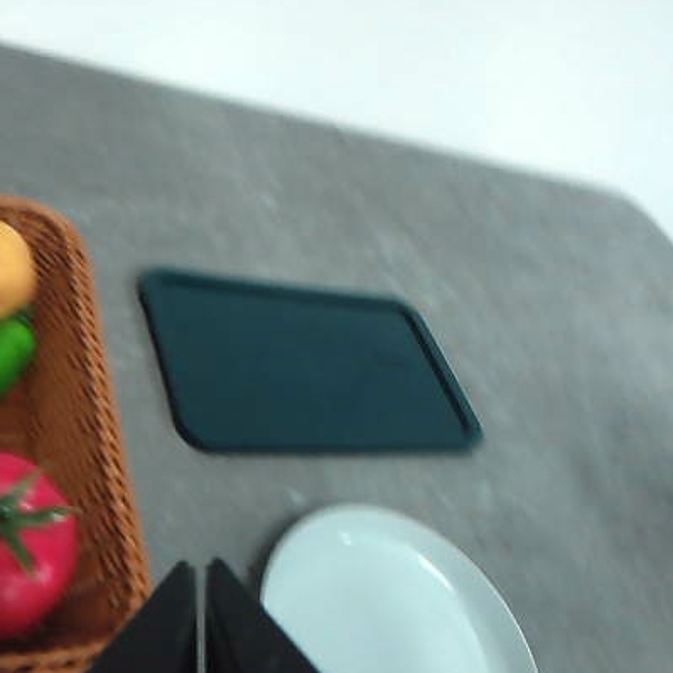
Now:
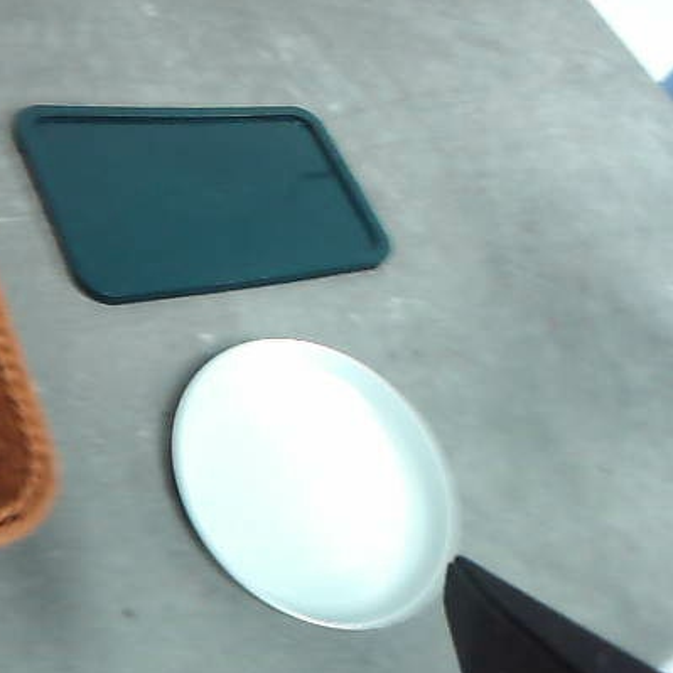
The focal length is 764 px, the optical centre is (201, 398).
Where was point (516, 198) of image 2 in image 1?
[605, 407]
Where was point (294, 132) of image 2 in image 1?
[394, 319]
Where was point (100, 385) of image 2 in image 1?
[191, 533]
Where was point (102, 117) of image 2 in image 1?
[217, 284]
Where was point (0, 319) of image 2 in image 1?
[118, 453]
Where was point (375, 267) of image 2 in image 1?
[465, 453]
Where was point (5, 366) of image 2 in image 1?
[118, 499]
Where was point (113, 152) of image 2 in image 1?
[225, 316]
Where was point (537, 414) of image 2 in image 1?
[631, 630]
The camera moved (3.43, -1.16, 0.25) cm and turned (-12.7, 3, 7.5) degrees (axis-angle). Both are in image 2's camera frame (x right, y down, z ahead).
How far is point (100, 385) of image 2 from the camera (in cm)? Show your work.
Match in image 1: (191, 533)
Lens distortion: small
With the camera's turn undone = (191, 533) rotated by (12.7, -3, -7.5) degrees = (158, 366)
Parallax in x = 158 - 100 = 58 px
Pixels from centre = 158 - 201 = -43 px
Depth = (focal length * move right - pixels from centre * move ahead) / parallax = (764 * 3.43 - (-43) * 0.25) / 58 = (2620.52 - (-10.75)) / 58 = 2631.27 / 58 = 45.4 cm
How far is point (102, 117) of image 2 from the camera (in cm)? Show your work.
Match in image 1: (217, 284)
Lens distortion: small
With the camera's turn undone = (217, 284) rotated by (12.7, -3, -7.5) degrees = (149, 104)
Parallax in x = 149 - 102 = 47 px
Pixels from centre = 149 - 201 = -52 px
Depth = (focal length * move right - pixels from centre * move ahead) / parallax = (764 * 3.43 - (-52) * 0.25) / 47 = (2620.52 - (-13)) / 47 = 2633.52 / 47 = 56.0 cm
